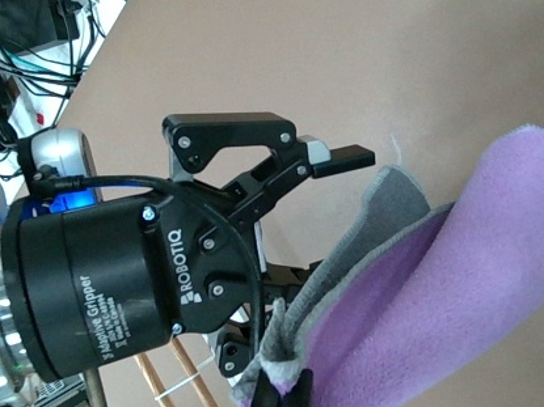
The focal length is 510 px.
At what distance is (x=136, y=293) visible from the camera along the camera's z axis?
0.219 metres

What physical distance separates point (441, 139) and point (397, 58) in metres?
0.082

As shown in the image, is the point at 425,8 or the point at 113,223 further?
the point at 425,8

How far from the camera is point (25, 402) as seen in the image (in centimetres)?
22.2

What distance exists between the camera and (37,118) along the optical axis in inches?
35.73

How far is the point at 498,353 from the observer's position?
0.460 m

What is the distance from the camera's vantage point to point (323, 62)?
1.625 feet

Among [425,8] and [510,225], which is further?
[425,8]

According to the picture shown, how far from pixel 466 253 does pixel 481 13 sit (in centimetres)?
28.3

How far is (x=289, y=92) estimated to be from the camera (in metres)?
0.533

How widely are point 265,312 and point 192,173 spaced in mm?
73

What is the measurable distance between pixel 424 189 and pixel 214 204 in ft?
0.934

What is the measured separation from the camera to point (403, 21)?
1.413 ft

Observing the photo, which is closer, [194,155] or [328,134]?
[194,155]

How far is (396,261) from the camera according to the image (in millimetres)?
184

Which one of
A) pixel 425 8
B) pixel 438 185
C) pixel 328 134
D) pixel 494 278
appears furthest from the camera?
pixel 328 134

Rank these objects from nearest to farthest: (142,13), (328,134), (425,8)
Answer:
(425,8)
(328,134)
(142,13)

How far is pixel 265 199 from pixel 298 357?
0.108 metres

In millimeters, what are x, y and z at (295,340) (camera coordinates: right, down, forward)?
(8, 43, 158)

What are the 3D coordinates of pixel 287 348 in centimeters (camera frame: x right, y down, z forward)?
(0.5, 4.5, 15.7)

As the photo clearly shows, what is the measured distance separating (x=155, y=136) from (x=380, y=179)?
532 mm

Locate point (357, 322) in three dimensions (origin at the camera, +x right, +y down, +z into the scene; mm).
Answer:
(29, 41, 173)

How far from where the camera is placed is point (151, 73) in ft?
2.188
